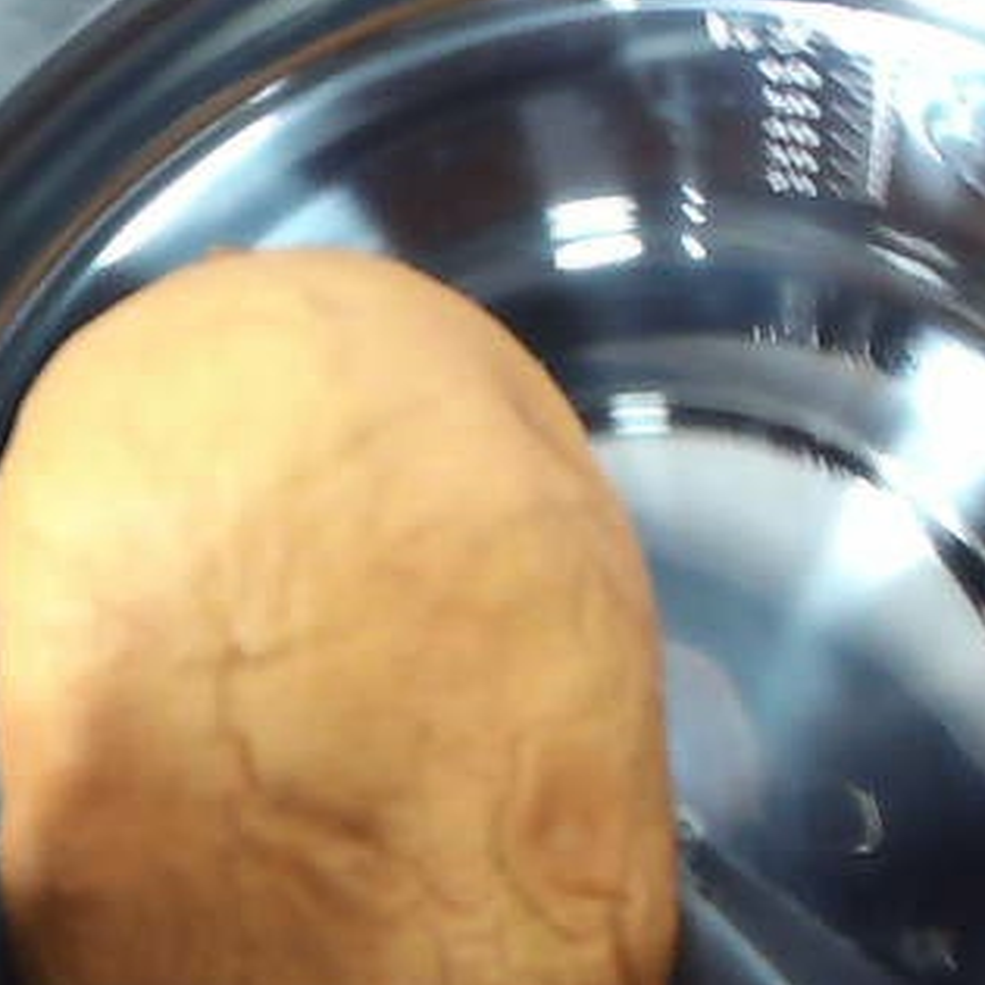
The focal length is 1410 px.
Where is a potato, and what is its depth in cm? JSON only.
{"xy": [323, 795], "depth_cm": 9.3}
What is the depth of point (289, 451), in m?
0.09
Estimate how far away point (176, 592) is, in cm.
9.4
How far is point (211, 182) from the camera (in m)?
0.19
